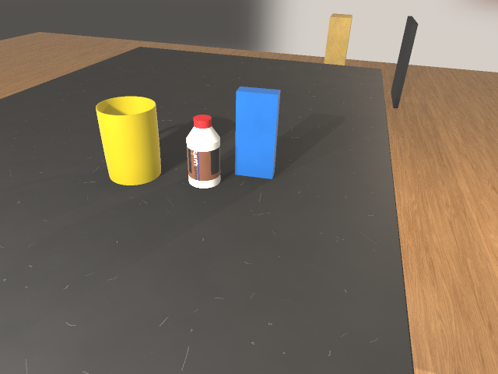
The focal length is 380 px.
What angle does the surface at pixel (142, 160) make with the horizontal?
89 degrees
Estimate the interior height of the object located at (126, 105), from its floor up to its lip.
5.0 inches
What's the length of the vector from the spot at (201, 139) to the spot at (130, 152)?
4.8 inches
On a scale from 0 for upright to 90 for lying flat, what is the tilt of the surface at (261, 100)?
0 degrees
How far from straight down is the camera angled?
59 degrees
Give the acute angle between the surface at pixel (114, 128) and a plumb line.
0 degrees
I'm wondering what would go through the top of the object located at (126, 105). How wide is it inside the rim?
3.7 inches
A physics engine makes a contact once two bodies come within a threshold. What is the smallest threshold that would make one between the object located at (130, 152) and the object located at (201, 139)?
2.2 inches
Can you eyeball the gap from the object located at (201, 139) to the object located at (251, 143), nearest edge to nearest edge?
1.2 inches
